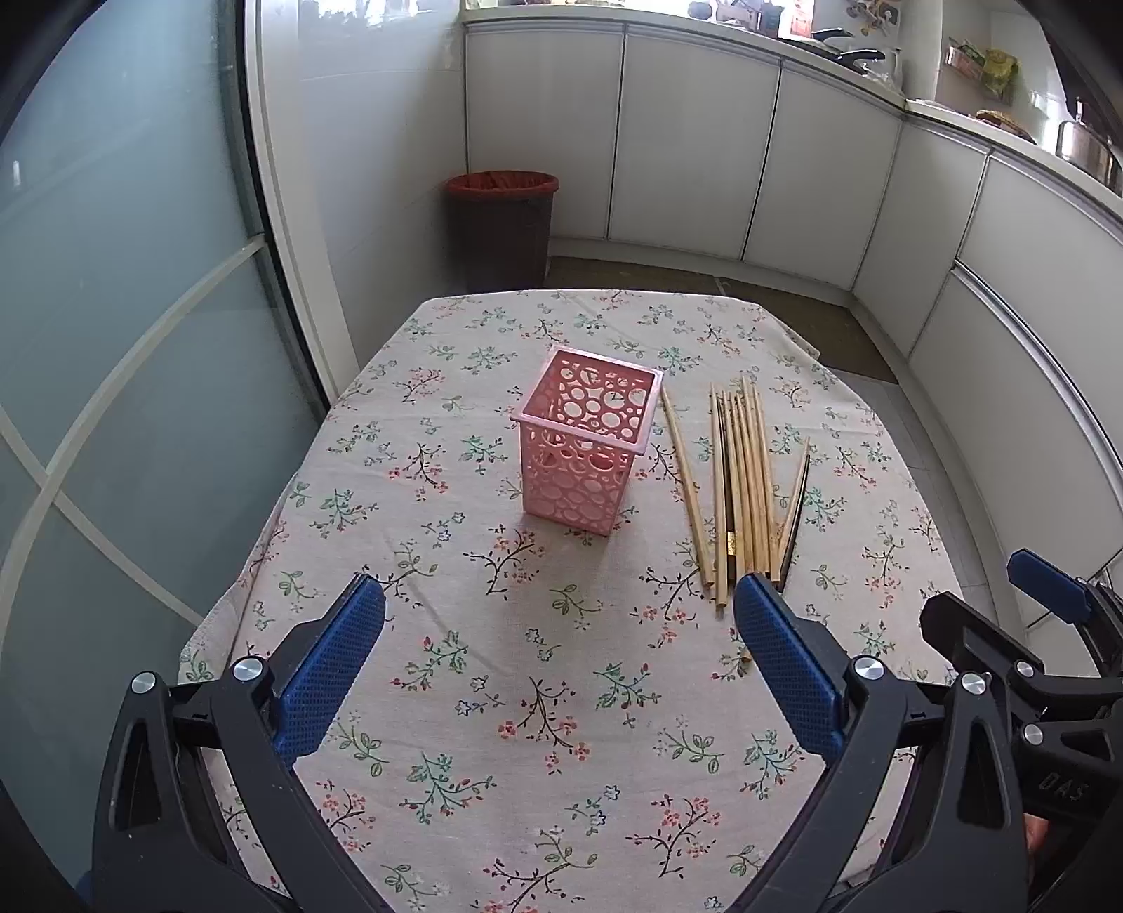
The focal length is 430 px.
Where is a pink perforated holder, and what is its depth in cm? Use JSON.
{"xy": [590, 461], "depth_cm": 25.1}
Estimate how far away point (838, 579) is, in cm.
28.6
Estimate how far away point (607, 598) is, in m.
0.280
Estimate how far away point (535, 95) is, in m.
0.804
